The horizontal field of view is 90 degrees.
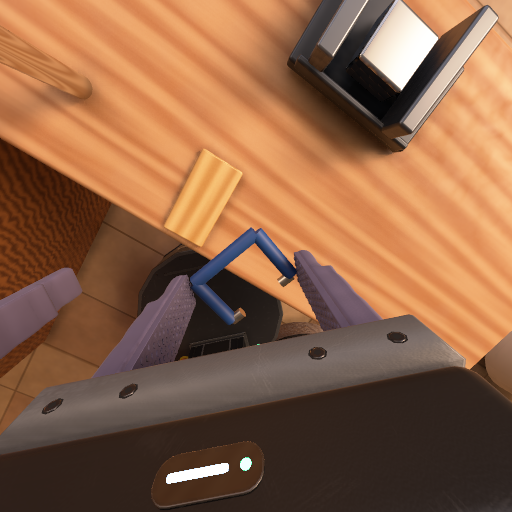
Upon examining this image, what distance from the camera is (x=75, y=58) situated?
29.3cm

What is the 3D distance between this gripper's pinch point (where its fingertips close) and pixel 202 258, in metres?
0.79

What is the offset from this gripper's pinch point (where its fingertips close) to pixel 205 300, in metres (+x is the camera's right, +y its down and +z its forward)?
(-0.027, 0.015, -0.005)

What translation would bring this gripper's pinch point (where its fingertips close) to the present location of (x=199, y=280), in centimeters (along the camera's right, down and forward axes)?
(-3.0, 0.1, -1.1)

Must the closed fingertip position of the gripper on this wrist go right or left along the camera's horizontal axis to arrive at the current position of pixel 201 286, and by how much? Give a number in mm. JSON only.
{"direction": "left", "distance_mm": 29}

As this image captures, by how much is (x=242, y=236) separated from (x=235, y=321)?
64 millimetres

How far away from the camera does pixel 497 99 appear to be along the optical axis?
32.6 cm

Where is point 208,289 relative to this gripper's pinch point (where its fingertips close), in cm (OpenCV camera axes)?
(-2.5, 0.8, -0.5)

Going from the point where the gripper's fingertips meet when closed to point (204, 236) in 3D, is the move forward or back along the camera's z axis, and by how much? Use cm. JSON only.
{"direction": "forward", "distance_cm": 17.2}

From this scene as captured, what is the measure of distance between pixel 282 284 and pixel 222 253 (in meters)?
0.05

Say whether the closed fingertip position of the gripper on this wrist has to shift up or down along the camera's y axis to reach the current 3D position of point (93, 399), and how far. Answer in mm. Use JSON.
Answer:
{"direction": "down", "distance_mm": 21}

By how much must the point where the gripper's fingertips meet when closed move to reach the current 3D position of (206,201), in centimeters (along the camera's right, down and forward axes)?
(-5.8, -9.0, 15.8)

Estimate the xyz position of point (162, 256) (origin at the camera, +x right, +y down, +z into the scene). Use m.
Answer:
(-0.444, 0.002, 1.201)

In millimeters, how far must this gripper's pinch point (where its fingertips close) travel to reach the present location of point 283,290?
223

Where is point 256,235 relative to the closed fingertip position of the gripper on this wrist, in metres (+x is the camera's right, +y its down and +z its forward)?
(0.009, -0.030, -0.019)

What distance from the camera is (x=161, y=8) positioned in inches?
11.13

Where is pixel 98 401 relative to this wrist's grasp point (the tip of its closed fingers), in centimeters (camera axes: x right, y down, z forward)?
(-3.2, 2.1, -12.0)

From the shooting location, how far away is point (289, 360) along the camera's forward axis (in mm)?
65

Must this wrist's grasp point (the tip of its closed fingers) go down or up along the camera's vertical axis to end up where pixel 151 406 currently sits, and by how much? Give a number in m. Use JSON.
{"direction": "down", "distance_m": 0.019}

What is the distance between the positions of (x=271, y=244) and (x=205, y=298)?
6.0 centimetres
